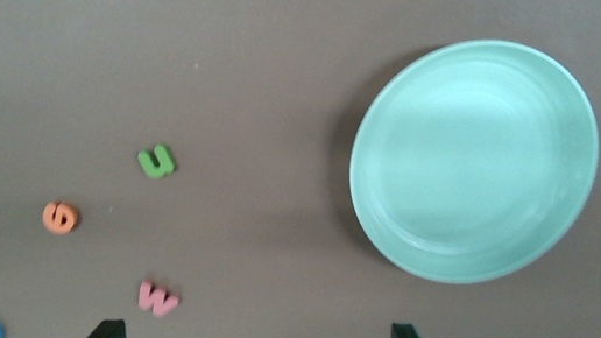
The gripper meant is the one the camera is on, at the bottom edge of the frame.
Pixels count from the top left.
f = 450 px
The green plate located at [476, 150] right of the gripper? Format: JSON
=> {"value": true}
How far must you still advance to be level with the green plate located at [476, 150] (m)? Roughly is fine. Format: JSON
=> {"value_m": 0.22}
